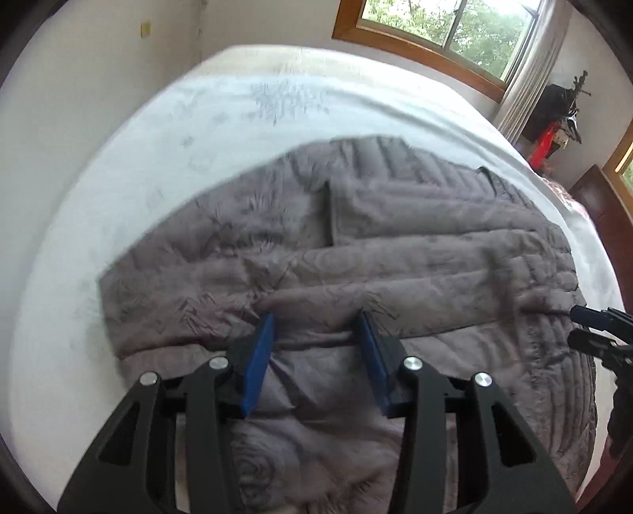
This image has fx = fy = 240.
What distance separates the white bed at [118, 206] from the camera? (Unit: inches) Tell me briefly. Answer: It's roughly 6.9 inches from the lens.
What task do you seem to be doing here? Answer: I seem to be folding or spreading out a grey quilted item on a bed.
What's nearer the camera in this picture, the spot at pixel [202, 300] or the spot at pixel [403, 238]? Tell me briefly. Answer: The nearer one is the spot at pixel [202, 300].
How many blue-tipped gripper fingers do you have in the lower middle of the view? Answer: There are two blue-tipped fingers.
What's the range from the camera to the grey quilted jacket at [395, 253]? (Unit: inches) Tell me briefly. Answer: I'd say 6.1 inches.
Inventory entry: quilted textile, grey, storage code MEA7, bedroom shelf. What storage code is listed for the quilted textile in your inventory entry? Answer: MEA7
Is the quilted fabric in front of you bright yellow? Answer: No, it is grey.
